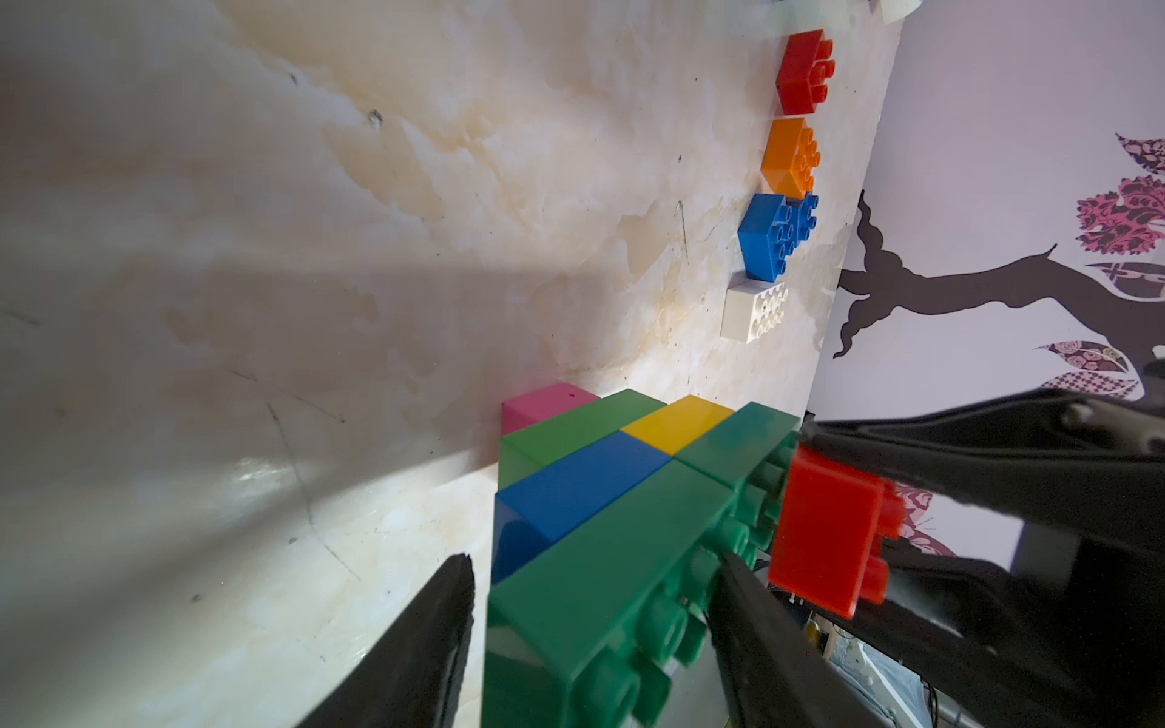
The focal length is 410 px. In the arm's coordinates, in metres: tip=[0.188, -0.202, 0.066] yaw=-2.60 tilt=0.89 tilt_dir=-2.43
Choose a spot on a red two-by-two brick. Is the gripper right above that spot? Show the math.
Red two-by-two brick: pixel (843, 506)
Going straight down, the gripper lands at: (586, 579)
Error right in the image: about 0.042 m
Error up in the image: about 0.016 m
Image right, in the arm's axes = (cos(yaw), sin(yaw)) = (cos(-2.60), sin(-2.60)) = (-0.857, -0.516)
Image up, in the arm's axes = (-sin(yaw), cos(yaw)) = (0.516, -0.857)
Move = error right * image right + error up * image up = 0.042 * (-0.857, -0.516) + 0.016 * (0.516, -0.857) = (-0.028, -0.035) m
New position = tip + move = (0.188, -0.202) + (-0.028, -0.035) = (0.160, -0.237) m
Distance to move = sqrt((-0.028)^2 + (-0.035)^2) = 0.045 m
Lined up (within 0.02 m)? 0.045 >= 0.02, so no
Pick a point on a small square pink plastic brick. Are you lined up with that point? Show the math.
Small square pink plastic brick: pixel (540, 405)
Going straight down, the gripper lands at: (586, 579)
Error right in the image: about 0.030 m (as if seen from straight overhead; perspective puts the point's pixel left of the landing spot)
Error up in the image: about 0.017 m
Image right, in the arm's axes = (cos(yaw), sin(yaw)) = (cos(-2.60), sin(-2.60)) = (-0.857, -0.516)
Image up, in the arm's axes = (-sin(yaw), cos(yaw)) = (0.516, -0.857)
Move = error right * image right + error up * image up = 0.030 * (-0.857, -0.516) + 0.017 * (0.516, -0.857) = (-0.017, -0.030) m
New position = tip + move = (0.188, -0.202) + (-0.017, -0.030) = (0.171, -0.232) m
Distance to move = sqrt((-0.017)^2 + (-0.030)^2) = 0.034 m
Lined up (within 0.02 m)? 0.034 >= 0.02, so no
